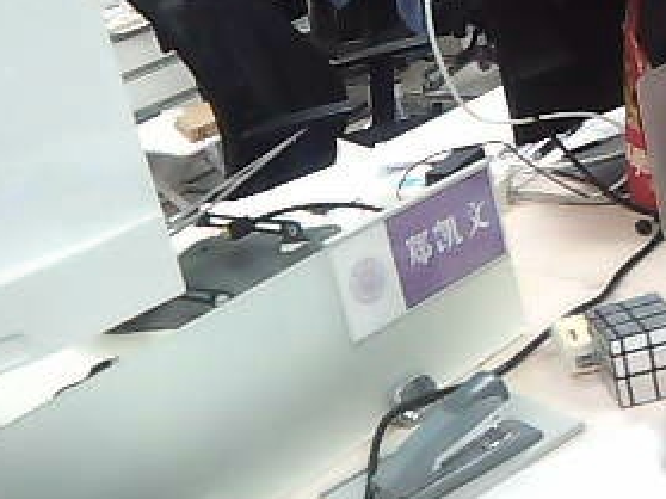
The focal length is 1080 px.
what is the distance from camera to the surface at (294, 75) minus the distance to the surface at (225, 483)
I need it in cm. 165.4 centimeters
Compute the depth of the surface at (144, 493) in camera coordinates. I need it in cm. 76.4 centimeters
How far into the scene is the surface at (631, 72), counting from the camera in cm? 109.8 centimeters
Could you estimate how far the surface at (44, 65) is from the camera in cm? 80.6 centimeters
